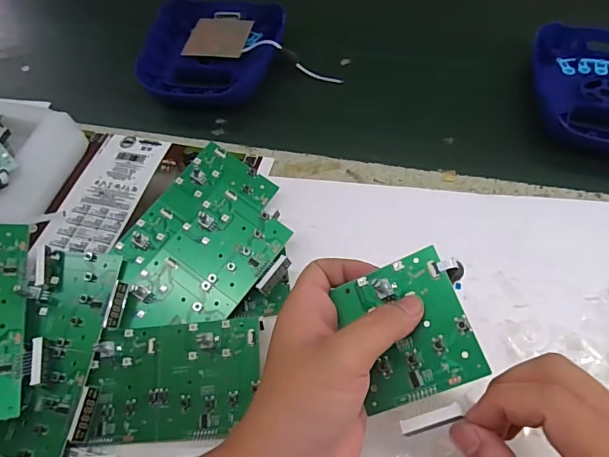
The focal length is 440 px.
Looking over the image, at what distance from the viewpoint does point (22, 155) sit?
1.351 feet

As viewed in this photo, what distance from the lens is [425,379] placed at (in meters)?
0.248

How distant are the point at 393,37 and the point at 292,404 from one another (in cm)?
48.7

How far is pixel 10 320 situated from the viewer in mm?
339

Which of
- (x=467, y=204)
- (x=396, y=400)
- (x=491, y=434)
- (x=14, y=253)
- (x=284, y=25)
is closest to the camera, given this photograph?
(x=491, y=434)

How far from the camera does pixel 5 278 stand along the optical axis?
1.150ft

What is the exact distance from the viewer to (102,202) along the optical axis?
438 mm

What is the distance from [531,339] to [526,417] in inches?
5.87

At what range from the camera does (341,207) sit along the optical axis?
0.416m

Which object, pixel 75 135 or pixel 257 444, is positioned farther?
pixel 75 135

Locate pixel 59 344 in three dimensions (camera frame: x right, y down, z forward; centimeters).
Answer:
(-18.4, 8.8, 33.8)

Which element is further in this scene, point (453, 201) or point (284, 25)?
point (284, 25)

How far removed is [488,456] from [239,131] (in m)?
0.394

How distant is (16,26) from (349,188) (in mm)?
558

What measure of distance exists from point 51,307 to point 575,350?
407 mm

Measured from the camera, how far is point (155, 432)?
31.4 cm

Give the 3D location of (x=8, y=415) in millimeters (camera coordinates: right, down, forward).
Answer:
(-207, 130, 316)

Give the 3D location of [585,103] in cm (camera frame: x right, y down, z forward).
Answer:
(30.4, -13.5, 46.2)

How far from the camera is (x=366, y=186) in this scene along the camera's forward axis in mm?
428

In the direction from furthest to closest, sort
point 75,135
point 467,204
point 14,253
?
point 75,135 → point 467,204 → point 14,253

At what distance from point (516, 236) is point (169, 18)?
49.3 cm

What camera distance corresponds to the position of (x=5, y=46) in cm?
60.9
